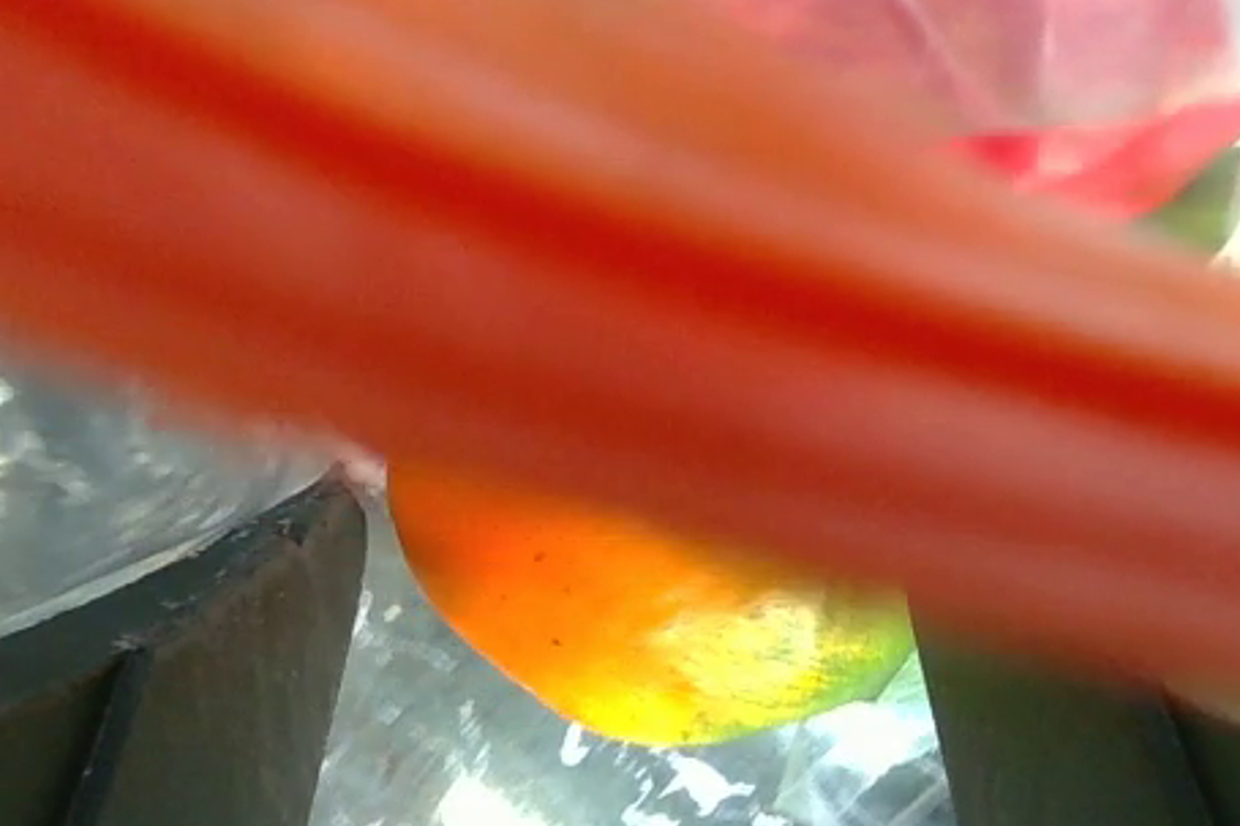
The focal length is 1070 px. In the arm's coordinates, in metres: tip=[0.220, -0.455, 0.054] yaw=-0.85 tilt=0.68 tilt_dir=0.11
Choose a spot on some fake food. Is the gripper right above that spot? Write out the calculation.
Fake food: pixel (622, 641)
Going straight down, the gripper lands at: (636, 513)
Error right in the picture: about -0.009 m
Error up in the picture: about -0.010 m
Picture right, in the arm's axes = (cos(yaw), sin(yaw)) = (cos(-0.85), sin(-0.85)) = (0.660, -0.751)
Picture up, in the arm's axes = (-sin(yaw), cos(yaw)) = (0.751, 0.660)
Move = error right * picture right + error up * picture up = -0.009 * (0.660, -0.751) + (-0.010) * (0.751, 0.660) = (-0.013, 0.000) m
Goal = tip + move = (0.220, -0.455) + (-0.013, 0.000) = (0.207, -0.455) m
Length of the move = sqrt((-0.013)^2 + 0.000^2) = 0.013 m
Lined up (within 0.02 m)? 0.013 < 0.02, so yes
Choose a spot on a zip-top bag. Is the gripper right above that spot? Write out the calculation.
Zip-top bag: pixel (23, 478)
Going straight down, the gripper lands at: (636, 513)
Error right in the picture: about -0.079 m
Error up in the picture: about 0.001 m
Picture right, in the arm's axes = (cos(yaw), sin(yaw)) = (cos(-0.85), sin(-0.85)) = (0.660, -0.751)
Picture up, in the arm's axes = (-sin(yaw), cos(yaw)) = (0.751, 0.660)
Move = error right * picture right + error up * picture up = -0.079 * (0.660, -0.751) + 0.001 * (0.751, 0.660) = (-0.051, 0.060) m
Goal = tip + move = (0.220, -0.455) + (-0.051, 0.060) = (0.169, -0.395) m
Length of the move = sqrt((-0.051)^2 + 0.060^2) = 0.079 m
Lined up (within 0.02 m)? 0.079 >= 0.02, so no
